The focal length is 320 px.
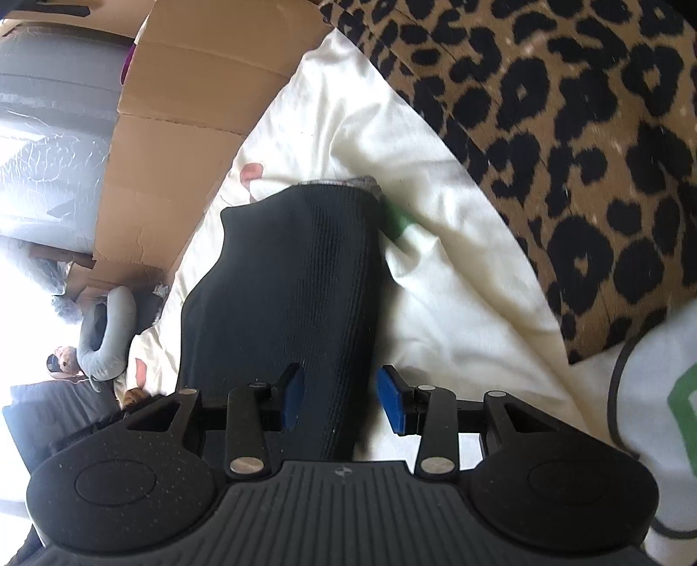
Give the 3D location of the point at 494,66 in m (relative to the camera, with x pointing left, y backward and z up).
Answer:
(-0.054, -0.089, 0.086)

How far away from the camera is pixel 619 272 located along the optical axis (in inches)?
2.78

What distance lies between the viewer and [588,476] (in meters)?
0.045

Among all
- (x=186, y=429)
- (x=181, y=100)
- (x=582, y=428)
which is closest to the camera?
(x=186, y=429)

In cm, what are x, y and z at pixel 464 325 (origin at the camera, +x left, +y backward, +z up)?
(-4.9, -13.2, -1.1)

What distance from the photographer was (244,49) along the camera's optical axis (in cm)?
27.8

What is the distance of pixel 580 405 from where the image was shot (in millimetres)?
94

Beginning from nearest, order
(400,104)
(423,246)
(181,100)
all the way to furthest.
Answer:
1. (423,246)
2. (400,104)
3. (181,100)

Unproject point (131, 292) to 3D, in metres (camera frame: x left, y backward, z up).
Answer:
(0.581, -0.733, 0.017)

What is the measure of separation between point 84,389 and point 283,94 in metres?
0.922

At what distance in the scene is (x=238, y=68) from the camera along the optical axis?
30.3 cm

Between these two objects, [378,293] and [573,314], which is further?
[378,293]

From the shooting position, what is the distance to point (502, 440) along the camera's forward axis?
0.064 meters

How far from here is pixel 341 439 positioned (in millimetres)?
153

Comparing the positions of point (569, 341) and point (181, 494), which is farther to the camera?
point (569, 341)

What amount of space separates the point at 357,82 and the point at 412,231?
0.492 feet

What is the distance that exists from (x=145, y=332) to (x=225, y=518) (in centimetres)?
76.4

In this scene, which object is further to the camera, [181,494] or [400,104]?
[400,104]

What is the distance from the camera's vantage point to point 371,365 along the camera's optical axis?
0.525 ft

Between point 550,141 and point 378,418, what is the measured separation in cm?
14.1

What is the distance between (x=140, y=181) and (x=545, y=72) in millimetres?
597

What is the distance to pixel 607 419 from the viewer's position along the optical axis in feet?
0.276

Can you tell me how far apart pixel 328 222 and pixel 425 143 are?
77mm
